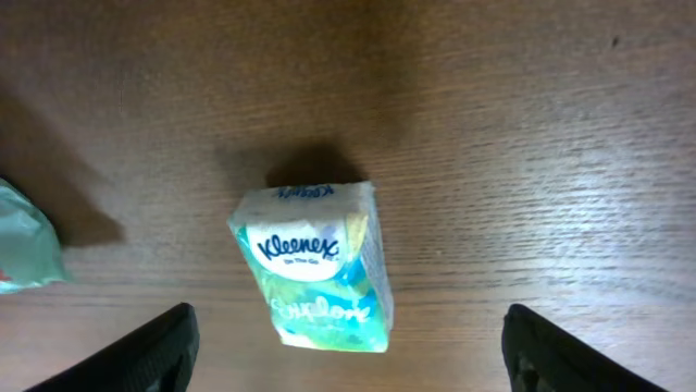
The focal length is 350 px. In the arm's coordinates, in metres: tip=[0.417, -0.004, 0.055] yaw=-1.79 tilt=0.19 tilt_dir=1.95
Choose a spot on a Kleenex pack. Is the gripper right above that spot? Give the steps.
Kleenex pack: at (306, 228)
Spot straight below the gripper: (355, 266)
Error right in the picture ≈ -0.017 m
Error up in the picture ≈ 0.011 m
Picture right, in the arm's axes = (cos(yaw), sin(yaw)) = (cos(-1.79), sin(-1.79)) = (-0.217, -0.976)
Picture up, in the arm's axes = (-sin(yaw), cos(yaw)) = (0.976, -0.217)
Move = error right × picture right + error up × picture up = -0.017 × (-0.217, -0.976) + 0.011 × (0.976, -0.217) = (0.014, 0.014) m
Target = tip + move = (0.417, -0.004) + (0.014, 0.014) = (0.431, 0.010) m
Length of the move = √(0.014² + 0.014²) = 0.01980 m
Lined up (within 0.02 m)? 0.01980 < 0.02, so yes
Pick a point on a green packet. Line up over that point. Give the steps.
Green packet: at (33, 268)
Spot straight below the gripper: (355, 266)
Error right in the picture ≈ -0.164 m
Error up in the picture ≈ -0.044 m
Picture right, in the arm's axes = (cos(yaw), sin(yaw)) = (cos(-1.79), sin(-1.79)) = (-0.217, -0.976)
Picture up, in the arm's axes = (-sin(yaw), cos(yaw)) = (0.976, -0.217)
Move = error right × picture right + error up × picture up = -0.164 × (-0.217, -0.976) + (-0.044) × (0.976, -0.217) = (-0.007, 0.170) m
Target = tip + move = (0.417, -0.004) + (-0.007, 0.170) = (0.410, 0.166) m
Length of the move = √((-0.007)² + 0.170²) = 0.170 m
Lined up before the move (within 0.02 m)? 0.170 ≥ 0.02, so no
